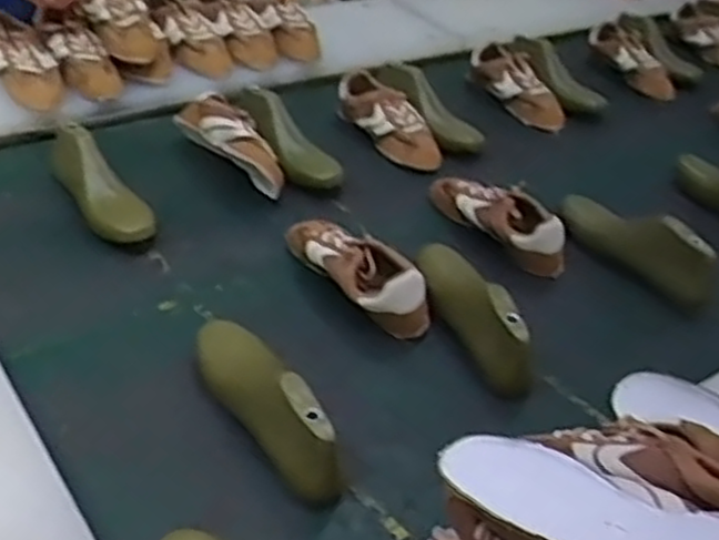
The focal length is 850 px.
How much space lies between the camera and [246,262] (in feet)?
3.405

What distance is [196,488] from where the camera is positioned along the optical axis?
0.752m

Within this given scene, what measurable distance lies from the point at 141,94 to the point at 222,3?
28.6 centimetres

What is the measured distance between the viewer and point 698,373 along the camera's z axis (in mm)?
1039

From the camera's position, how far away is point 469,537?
64.8 centimetres

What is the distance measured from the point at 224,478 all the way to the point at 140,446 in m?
0.089

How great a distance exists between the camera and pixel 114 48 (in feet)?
4.205

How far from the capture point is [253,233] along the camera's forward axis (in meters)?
1.124

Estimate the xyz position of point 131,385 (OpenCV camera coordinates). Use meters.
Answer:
(-0.228, 0.115, 0.846)

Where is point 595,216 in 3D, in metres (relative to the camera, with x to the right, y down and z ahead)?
(0.333, -0.075, 1.191)

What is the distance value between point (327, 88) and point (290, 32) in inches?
5.64

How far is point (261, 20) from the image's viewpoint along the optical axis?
149.6 centimetres

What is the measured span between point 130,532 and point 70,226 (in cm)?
46.5

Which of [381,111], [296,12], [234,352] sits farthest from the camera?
[296,12]

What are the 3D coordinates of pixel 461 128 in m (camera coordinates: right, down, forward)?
(0.162, -0.226, 1.347)

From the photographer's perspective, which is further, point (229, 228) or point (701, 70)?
point (701, 70)

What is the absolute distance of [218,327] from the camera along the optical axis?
0.891 metres

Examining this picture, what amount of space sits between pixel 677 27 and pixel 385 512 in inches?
66.83

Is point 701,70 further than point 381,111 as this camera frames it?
Yes

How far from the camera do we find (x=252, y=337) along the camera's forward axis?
88.0 centimetres

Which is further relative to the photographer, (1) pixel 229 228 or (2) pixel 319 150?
(2) pixel 319 150

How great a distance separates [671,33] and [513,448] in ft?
5.572

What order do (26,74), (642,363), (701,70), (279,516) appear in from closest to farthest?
(279,516), (642,363), (26,74), (701,70)
